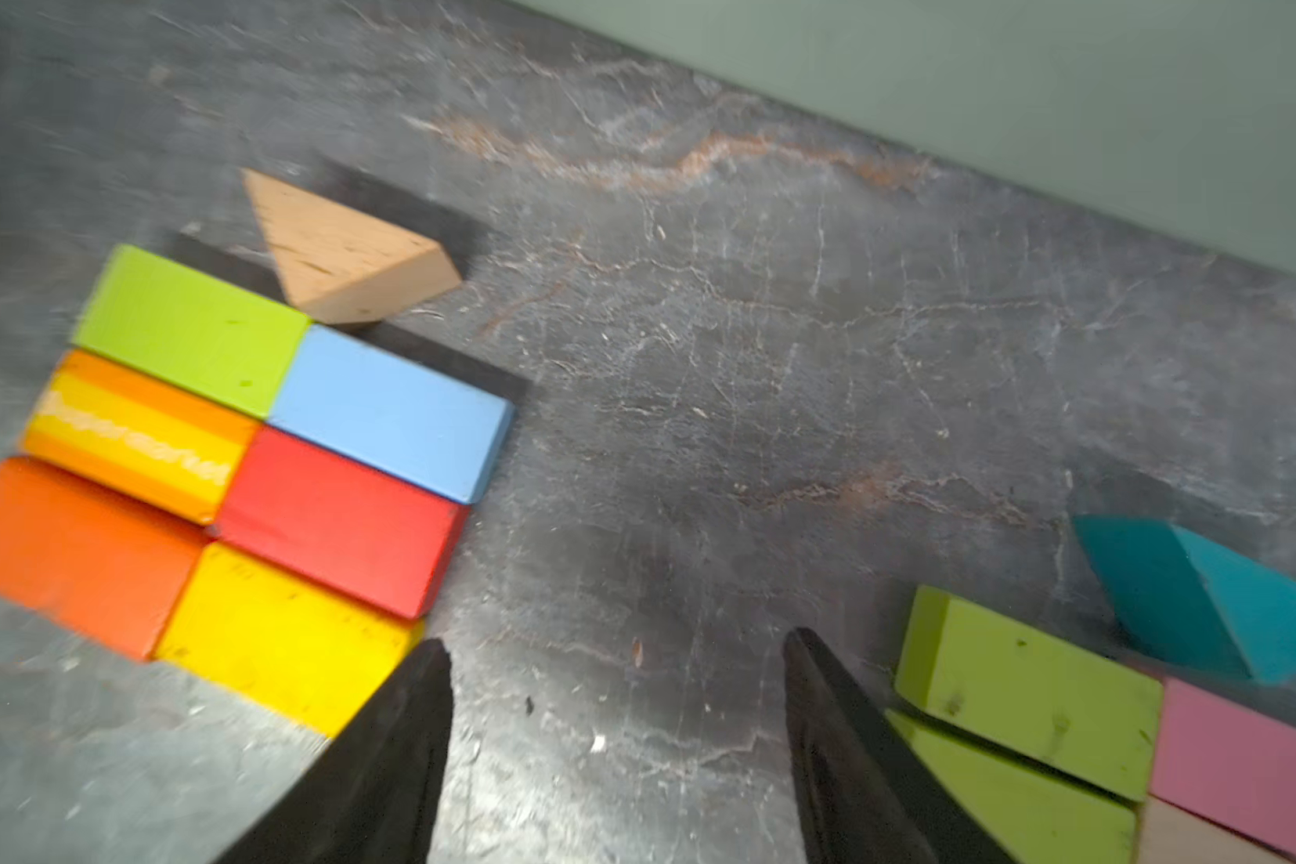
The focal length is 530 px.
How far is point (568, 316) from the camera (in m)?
0.166
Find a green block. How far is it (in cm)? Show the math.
Location: (168, 322)
Edges: (94, 291), (287, 368)
Size in the image = √((287 − 94)² + (368 − 291)²) = 208 px
Physical size ≈ 5.9 cm
Distance from the camera = focal length × physical size / size in the image = 530 × 5.9 / 208 = 15.0 cm
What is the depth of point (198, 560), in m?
0.138
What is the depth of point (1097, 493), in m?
0.163
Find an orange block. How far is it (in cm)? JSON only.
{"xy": [59, 544], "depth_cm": 13.8}
